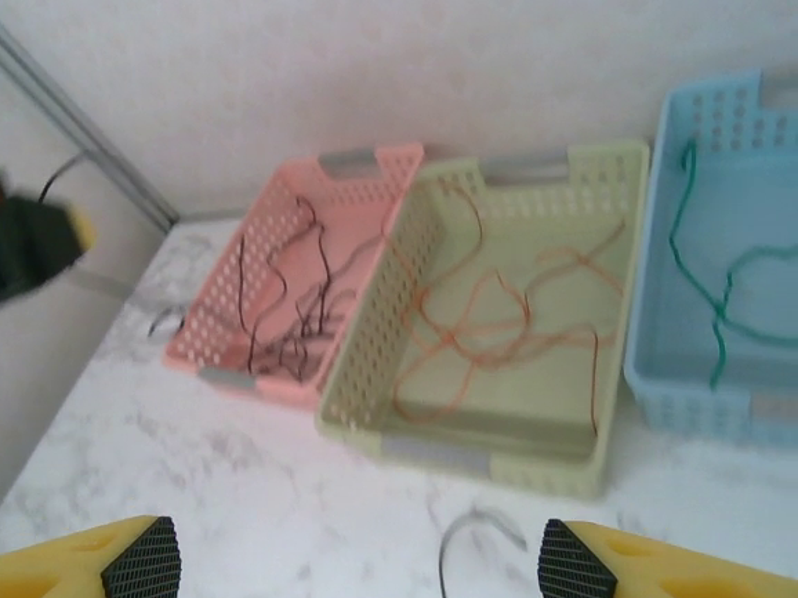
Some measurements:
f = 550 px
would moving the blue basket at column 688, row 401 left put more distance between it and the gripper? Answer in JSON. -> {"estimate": false}
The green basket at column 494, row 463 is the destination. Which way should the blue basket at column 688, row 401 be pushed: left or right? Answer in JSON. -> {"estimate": "left"}
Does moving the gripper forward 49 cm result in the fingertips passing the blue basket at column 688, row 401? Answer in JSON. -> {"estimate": true}
